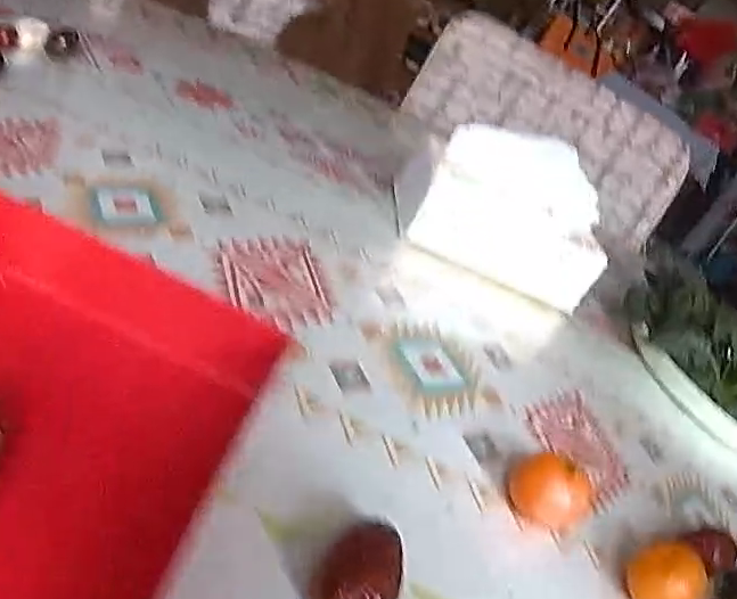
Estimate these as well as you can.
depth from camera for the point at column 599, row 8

267.5 cm.

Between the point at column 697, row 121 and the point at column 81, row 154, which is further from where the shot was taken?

The point at column 697, row 121.

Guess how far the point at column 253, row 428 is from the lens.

26.8 cm.

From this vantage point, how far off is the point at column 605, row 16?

271.2 cm.

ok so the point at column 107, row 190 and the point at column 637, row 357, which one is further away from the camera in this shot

The point at column 637, row 357.

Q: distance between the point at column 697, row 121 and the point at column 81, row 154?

289.4 cm.

